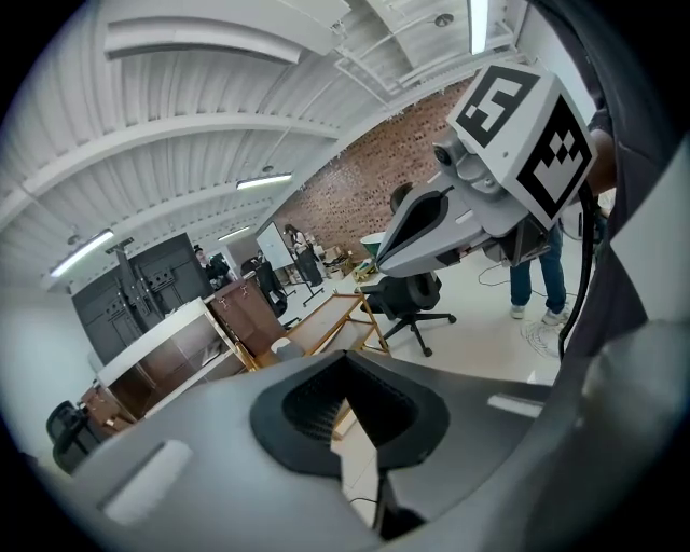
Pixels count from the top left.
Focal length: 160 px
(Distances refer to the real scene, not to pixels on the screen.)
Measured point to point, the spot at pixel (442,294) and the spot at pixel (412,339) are 65.5cm apart.
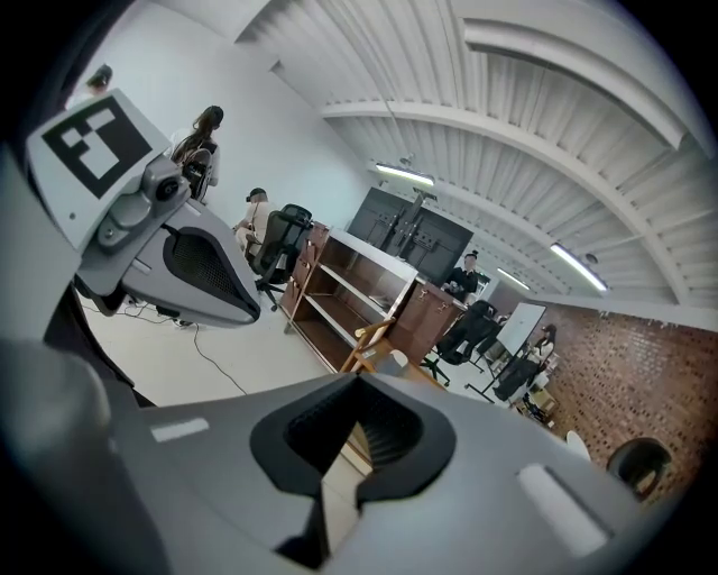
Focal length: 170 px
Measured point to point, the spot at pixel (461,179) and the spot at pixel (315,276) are 288.1cm apart.
